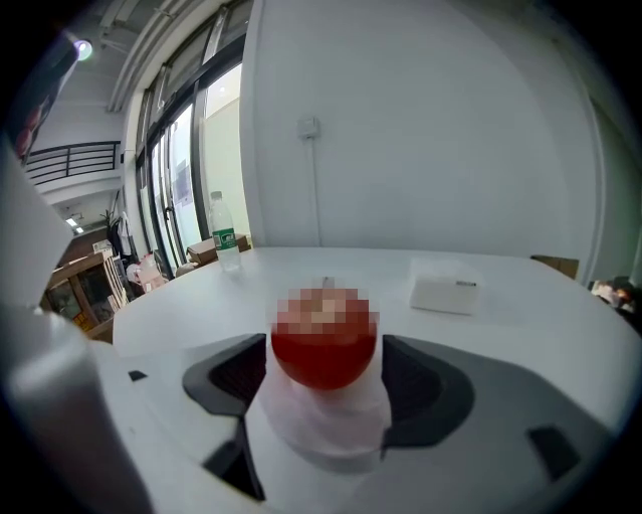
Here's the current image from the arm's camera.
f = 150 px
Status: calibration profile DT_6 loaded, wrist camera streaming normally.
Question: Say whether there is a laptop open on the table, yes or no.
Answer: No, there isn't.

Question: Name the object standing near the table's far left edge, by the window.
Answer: A plastic bottle with a green label

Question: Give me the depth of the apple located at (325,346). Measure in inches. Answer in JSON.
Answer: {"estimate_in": 2.7}

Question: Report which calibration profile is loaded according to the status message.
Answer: The loaded calibration profile is DT_6.

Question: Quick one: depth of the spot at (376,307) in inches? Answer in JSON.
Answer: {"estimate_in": 8.7}

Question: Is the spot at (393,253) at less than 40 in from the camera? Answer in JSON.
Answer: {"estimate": true}

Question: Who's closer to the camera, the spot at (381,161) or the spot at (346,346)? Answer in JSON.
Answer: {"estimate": "spot at (346,346)"}

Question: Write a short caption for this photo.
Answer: Gripper at a red object on a white table

